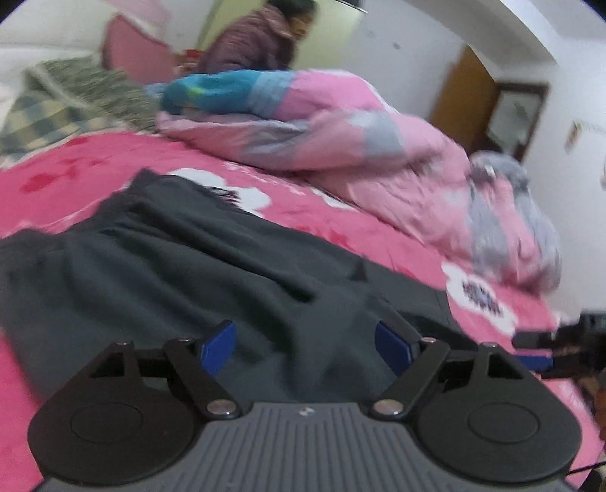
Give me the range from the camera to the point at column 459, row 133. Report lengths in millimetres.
2298 millimetres
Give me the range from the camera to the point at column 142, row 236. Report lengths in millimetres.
224 millimetres
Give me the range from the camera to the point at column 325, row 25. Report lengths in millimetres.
1601 millimetres
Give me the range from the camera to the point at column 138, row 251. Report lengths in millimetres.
211 millimetres
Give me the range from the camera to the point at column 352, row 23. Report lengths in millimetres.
1593 millimetres
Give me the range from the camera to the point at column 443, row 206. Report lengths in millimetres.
731 millimetres
